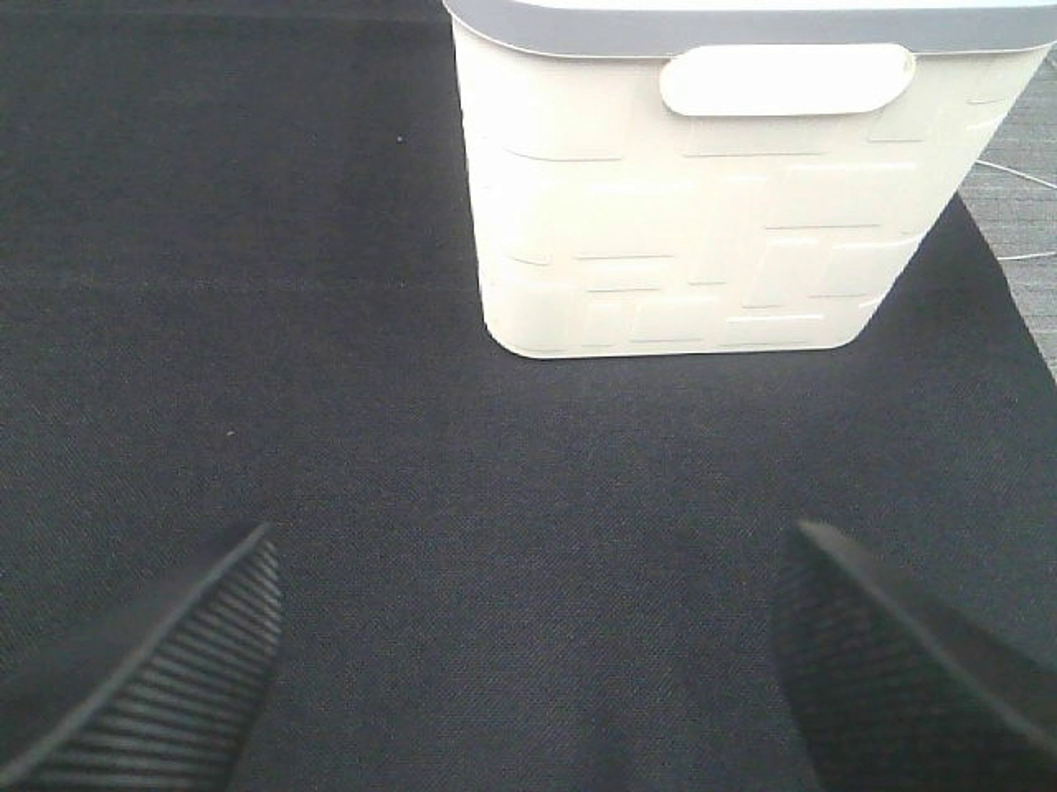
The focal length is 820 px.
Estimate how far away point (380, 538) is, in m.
0.35
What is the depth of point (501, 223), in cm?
33.9
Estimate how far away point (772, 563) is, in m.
0.35
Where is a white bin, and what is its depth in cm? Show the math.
Pixel: (694, 248)
Edge pixels: (469, 179), (963, 179)
Span in the image = 963 - 469 = 494 px
Actual span ≈ 19.5 cm
Depth = focal length · actual span / span in the image = 820 · 19.5 / 494 = 32.4 cm
